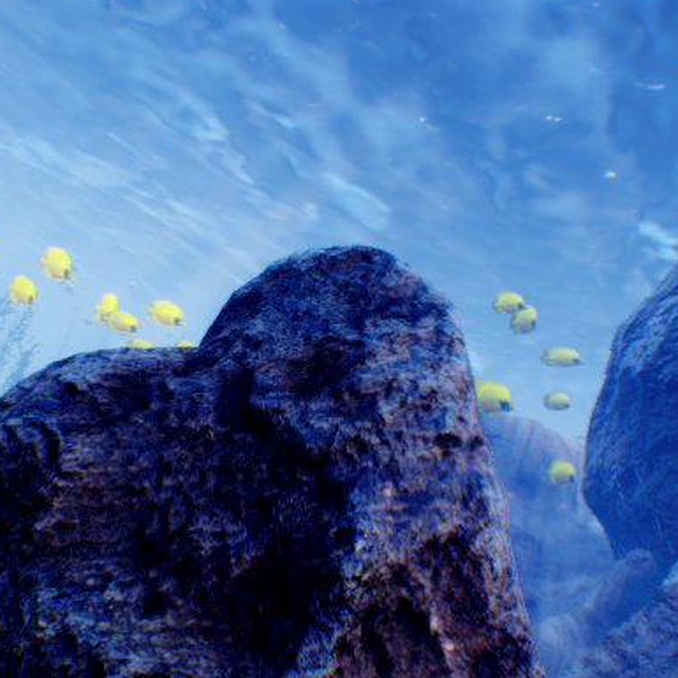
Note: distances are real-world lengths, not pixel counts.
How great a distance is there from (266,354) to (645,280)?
58.5 feet

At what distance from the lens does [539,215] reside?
16.0m

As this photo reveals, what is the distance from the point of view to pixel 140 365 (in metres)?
2.02

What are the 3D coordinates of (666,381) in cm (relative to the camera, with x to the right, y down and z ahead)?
(318, 42, 589)

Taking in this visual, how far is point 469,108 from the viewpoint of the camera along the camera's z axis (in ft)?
42.4

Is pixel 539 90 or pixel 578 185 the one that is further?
pixel 578 185

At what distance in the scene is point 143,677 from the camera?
1291mm

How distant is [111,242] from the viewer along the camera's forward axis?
3670 cm

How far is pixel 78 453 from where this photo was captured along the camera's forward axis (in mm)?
1672

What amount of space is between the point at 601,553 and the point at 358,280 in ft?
26.6

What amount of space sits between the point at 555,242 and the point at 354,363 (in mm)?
16440

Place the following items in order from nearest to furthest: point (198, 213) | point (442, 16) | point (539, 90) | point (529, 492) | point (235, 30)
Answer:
point (529, 492) < point (442, 16) < point (539, 90) < point (235, 30) < point (198, 213)

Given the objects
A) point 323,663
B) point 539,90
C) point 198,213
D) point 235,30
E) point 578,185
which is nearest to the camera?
point 323,663

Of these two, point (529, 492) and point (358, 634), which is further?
point (529, 492)

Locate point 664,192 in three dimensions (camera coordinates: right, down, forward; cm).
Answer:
(719, -326, 1343)

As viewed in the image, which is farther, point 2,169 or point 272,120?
point 2,169

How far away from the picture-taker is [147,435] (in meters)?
1.81

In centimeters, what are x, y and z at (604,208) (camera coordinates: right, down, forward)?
(649, -322, 1473)

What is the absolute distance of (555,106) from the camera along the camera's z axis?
39.5 feet

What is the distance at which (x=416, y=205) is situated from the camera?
58.4 feet

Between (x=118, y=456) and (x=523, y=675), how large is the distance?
1.41 m

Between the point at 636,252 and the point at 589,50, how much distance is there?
23.6 feet

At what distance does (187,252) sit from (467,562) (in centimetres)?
3242
